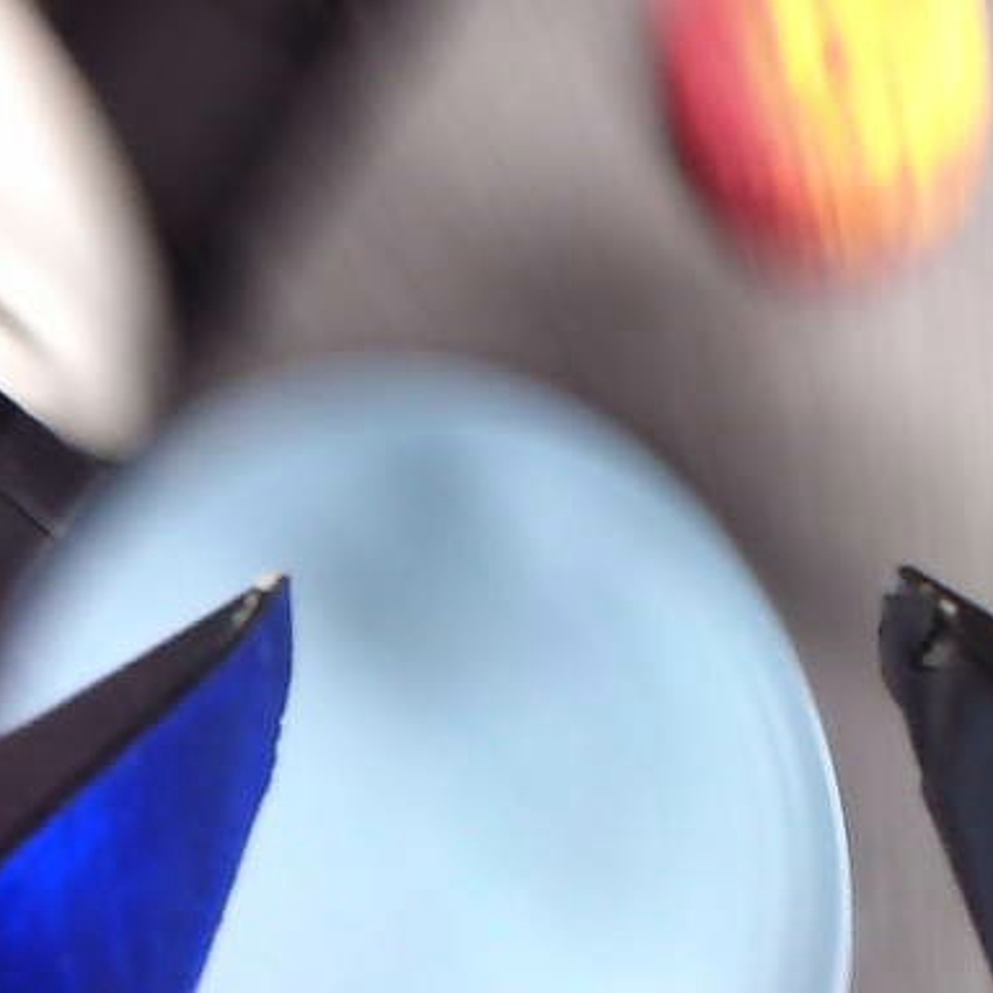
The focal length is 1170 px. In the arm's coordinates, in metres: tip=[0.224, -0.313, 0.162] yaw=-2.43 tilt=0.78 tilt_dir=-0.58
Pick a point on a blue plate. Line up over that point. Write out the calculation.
Blue plate: pixel (495, 733)
Going straight down, the gripper lands at: (758, 726)
Gap right in the image ≈ -0.060 m
Gap up in the image ≈ 0.001 m
Image right, in the arm's axes = (cos(yaw), sin(yaw)) = (cos(-2.43), sin(-2.43)) = (-0.757, -0.653)
Image up, in the arm's axes = (-sin(yaw), cos(yaw)) = (0.653, -0.757)
Move = gap right × image right + gap up × image up = -0.060 × (-0.757, -0.653) + 0.001 × (0.653, -0.757) = (0.046, 0.038) m
New position = tip + move = (0.224, -0.313) + (0.046, 0.038) = (0.270, -0.275) m
Distance to move = √(0.046² + 0.038²) = 0.060 m
Lined up already (within 0.02 m)? 0.060 ≥ 0.02, so no
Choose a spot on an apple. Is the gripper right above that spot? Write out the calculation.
Apple: pixel (826, 37)
Going straight down, the gripper lands at: (758, 726)
Gap right in the image ≈ 0.030 m
Gap up in the image ≈ 0.123 m
Image right, in the arm's axes = (cos(yaw), sin(yaw)) = (cos(-2.43), sin(-2.43)) = (-0.757, -0.653)
Image up, in the arm's axes = (-sin(yaw), cos(yaw)) = (0.653, -0.757)
Move = gap right × image right + gap up × image up = 0.030 × (-0.757, -0.653) + 0.123 × (0.653, -0.757) = (0.058, -0.113) m
New position = tip + move = (0.224, -0.313) + (0.058, -0.113) = (0.282, -0.426) m
Distance to move = √(0.058² + (-0.113)²) = 0.127 m
Lined up (within 0.02 m)? 0.127 ≥ 0.02, so no
